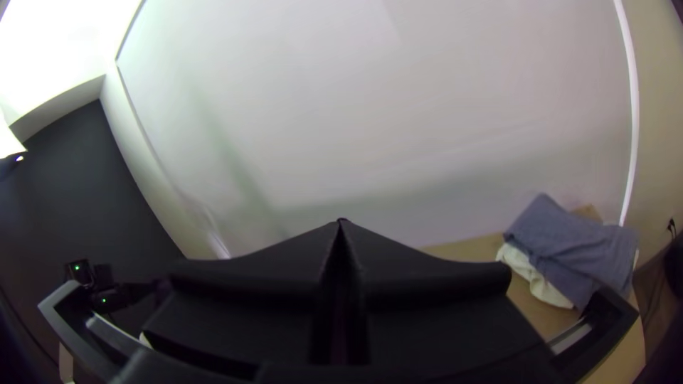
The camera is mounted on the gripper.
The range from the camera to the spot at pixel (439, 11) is 0.420 metres.
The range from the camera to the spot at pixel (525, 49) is 0.385 metres.
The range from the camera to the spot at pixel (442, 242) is 0.687 metres.
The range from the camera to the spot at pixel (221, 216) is 1.001 metres.
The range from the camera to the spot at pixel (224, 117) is 0.733 metres.
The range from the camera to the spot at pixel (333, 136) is 0.651 metres.
